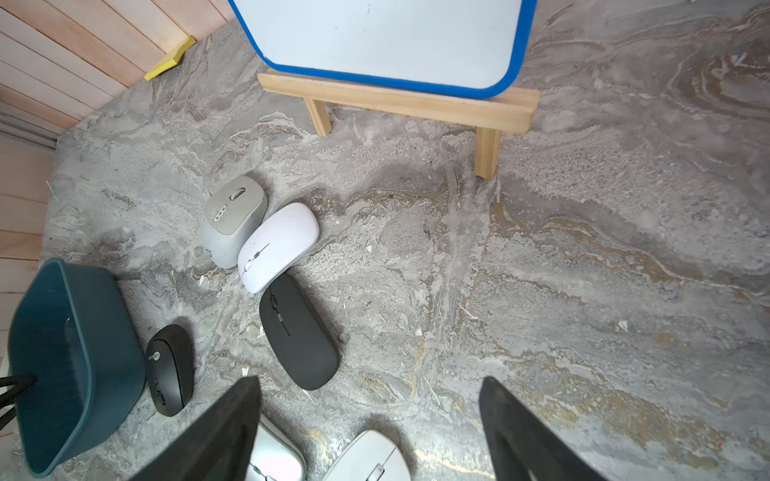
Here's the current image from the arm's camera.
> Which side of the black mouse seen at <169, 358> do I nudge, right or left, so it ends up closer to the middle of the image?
left
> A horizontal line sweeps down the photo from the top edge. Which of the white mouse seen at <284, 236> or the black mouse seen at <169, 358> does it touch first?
the white mouse
